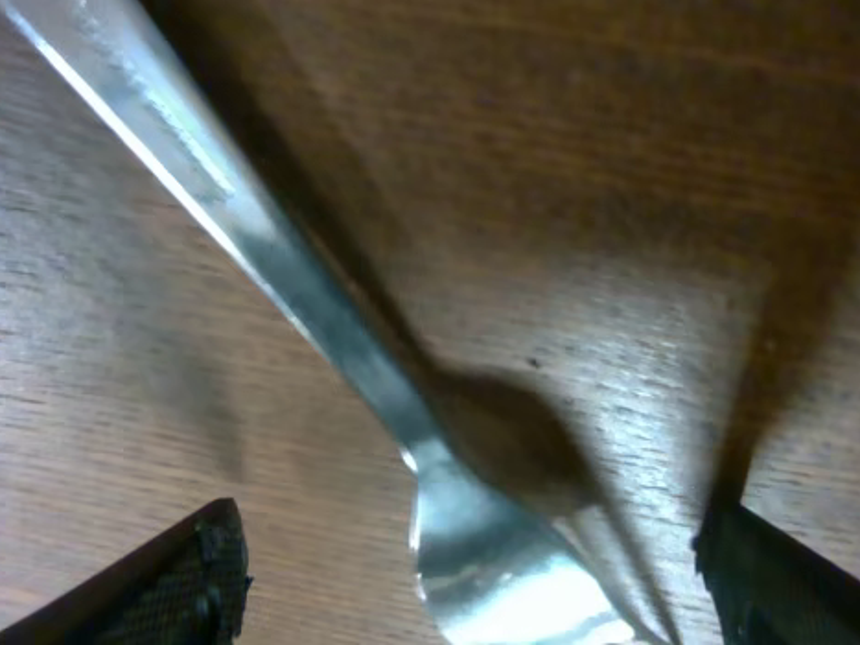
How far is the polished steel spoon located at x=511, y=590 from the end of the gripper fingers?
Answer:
16 mm.
